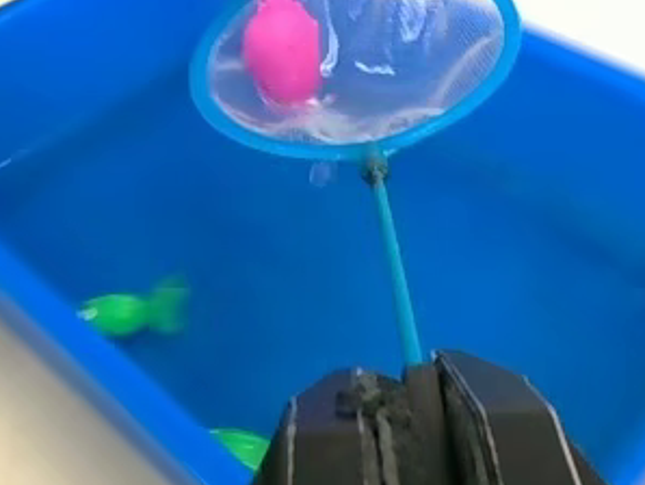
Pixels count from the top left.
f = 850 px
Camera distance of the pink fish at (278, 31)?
19.1cm
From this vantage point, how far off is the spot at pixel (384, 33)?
19.7cm
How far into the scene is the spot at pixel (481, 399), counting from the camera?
7.3cm
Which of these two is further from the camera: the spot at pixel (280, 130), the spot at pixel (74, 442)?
the spot at pixel (74, 442)
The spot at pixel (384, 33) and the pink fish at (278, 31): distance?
2.5cm
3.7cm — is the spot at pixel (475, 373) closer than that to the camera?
no
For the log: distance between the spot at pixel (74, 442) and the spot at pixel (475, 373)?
23.4cm
